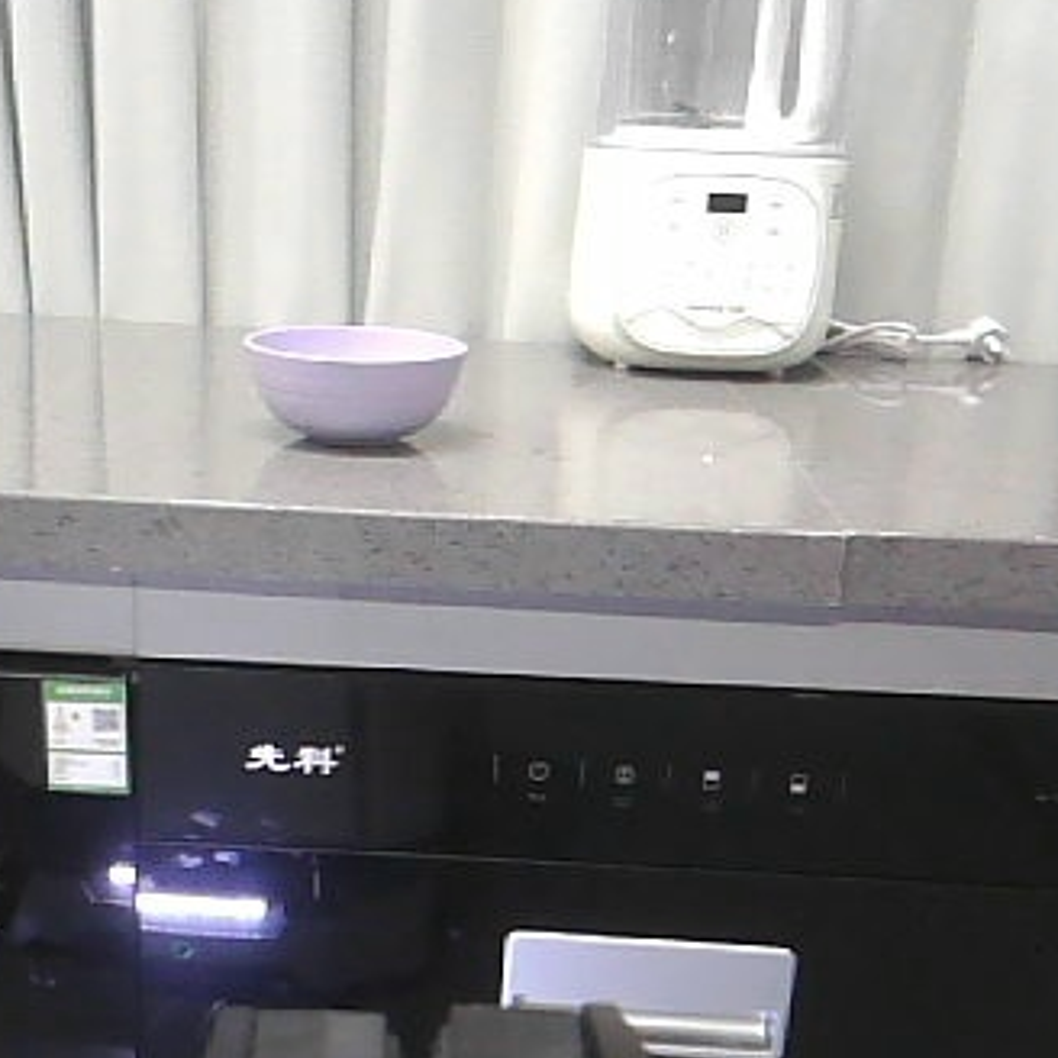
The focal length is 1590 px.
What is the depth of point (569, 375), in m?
1.218
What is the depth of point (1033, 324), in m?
1.374
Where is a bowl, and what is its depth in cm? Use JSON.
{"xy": [333, 382], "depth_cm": 90.2}
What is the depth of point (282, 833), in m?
0.882
